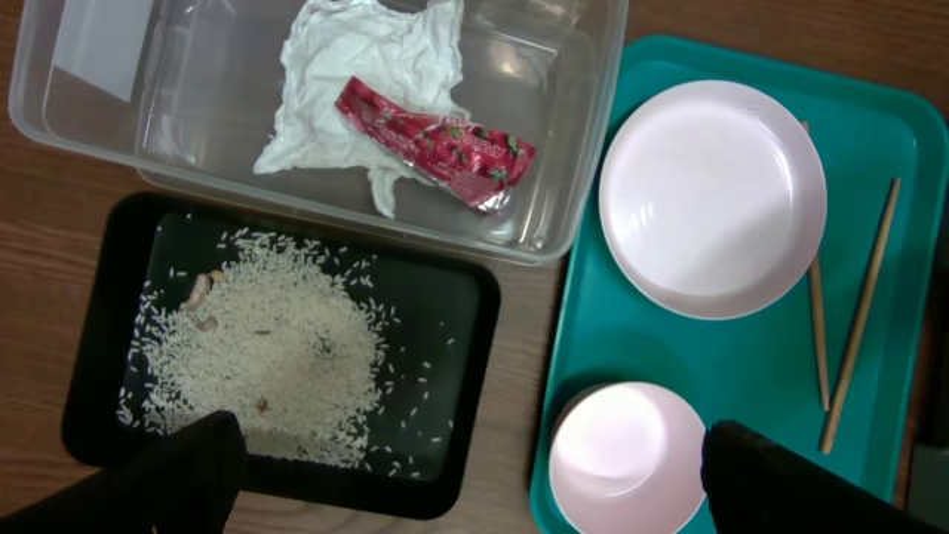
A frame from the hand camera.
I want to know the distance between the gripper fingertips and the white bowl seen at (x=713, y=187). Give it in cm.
roughly 36.8 centimeters
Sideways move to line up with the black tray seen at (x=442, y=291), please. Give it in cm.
Looks like 2.6 centimeters to the left.
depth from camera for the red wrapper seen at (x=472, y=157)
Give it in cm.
33.7 centimeters, roughly.
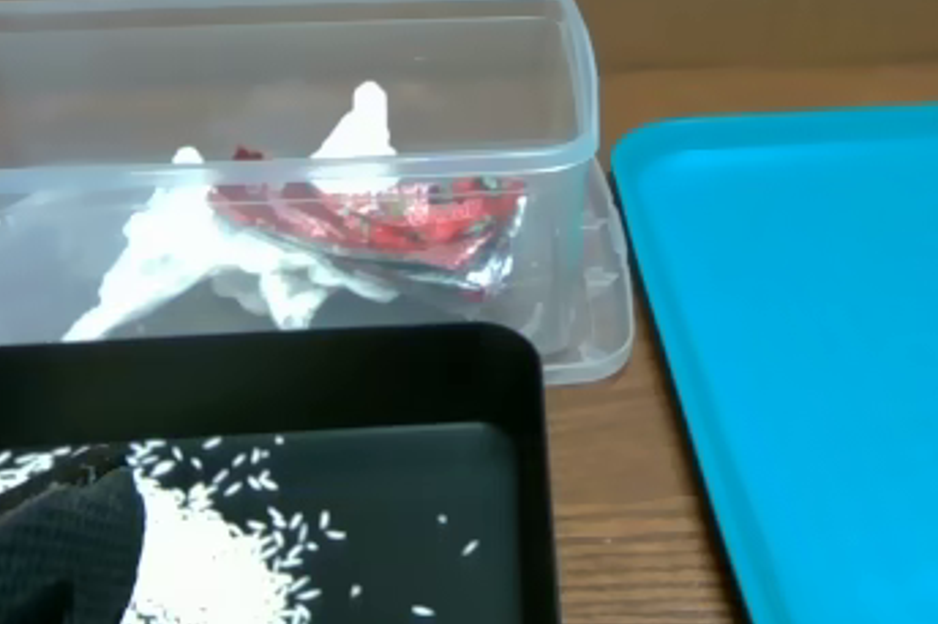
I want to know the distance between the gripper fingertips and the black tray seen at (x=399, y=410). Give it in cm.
roughly 24.3 centimeters
